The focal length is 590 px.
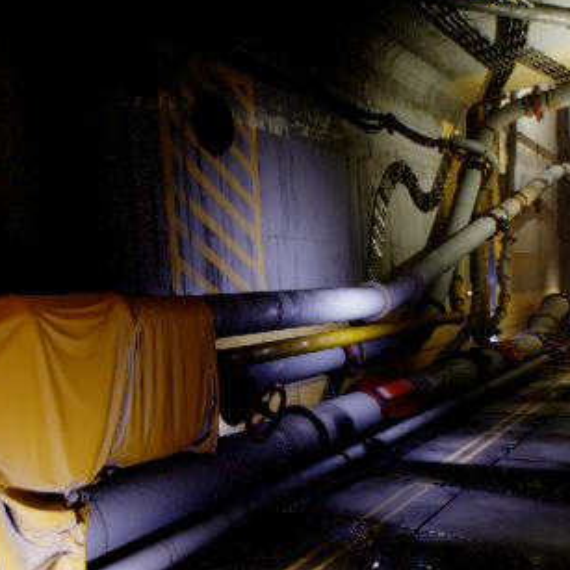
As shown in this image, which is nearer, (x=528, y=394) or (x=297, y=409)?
(x=297, y=409)

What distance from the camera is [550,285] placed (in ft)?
85.9

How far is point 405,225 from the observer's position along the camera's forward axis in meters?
13.9

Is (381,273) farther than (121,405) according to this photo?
Yes

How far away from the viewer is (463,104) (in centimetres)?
1723

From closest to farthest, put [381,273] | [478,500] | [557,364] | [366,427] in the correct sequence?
[478,500] < [366,427] < [381,273] < [557,364]

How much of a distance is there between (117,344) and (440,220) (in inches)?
479

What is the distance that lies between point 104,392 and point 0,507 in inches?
54.2

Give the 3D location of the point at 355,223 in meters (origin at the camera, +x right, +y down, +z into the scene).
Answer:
(1.23, -1.07, 11.89)

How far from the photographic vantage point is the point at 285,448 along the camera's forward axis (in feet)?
23.1

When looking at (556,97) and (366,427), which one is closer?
(366,427)

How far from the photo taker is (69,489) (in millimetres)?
4397

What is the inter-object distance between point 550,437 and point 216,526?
606 centimetres

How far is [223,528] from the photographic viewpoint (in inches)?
210

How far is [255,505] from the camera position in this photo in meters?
5.80

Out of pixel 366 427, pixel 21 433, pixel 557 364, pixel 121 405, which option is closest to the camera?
pixel 21 433

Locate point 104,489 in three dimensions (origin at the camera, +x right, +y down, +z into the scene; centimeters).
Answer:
(-160, 182, 492)

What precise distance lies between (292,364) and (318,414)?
2.76 feet

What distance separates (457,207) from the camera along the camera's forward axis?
49.9 ft

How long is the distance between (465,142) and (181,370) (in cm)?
1237

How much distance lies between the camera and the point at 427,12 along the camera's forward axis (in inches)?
452

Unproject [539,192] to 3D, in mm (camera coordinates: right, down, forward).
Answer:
(7082, -2471, 19068)

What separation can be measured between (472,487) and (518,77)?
11.9 m
